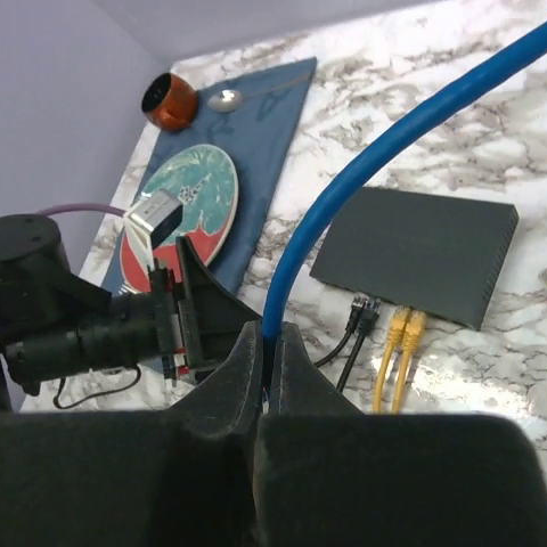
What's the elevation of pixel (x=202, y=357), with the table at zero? roughly 14.0 centimeters
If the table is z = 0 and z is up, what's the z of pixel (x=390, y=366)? roughly 0.0 centimeters
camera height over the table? roughly 35.9 centimeters
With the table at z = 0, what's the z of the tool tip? roughly 24.3 centimeters
